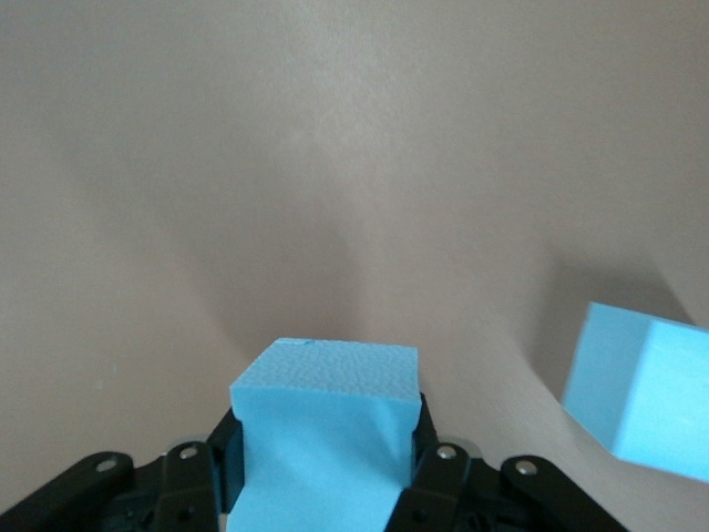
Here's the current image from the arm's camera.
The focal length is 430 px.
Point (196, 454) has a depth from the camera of 4 inches.
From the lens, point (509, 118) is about 9 inches away.
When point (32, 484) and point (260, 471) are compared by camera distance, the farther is point (32, 484).
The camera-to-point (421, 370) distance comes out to 10 inches.
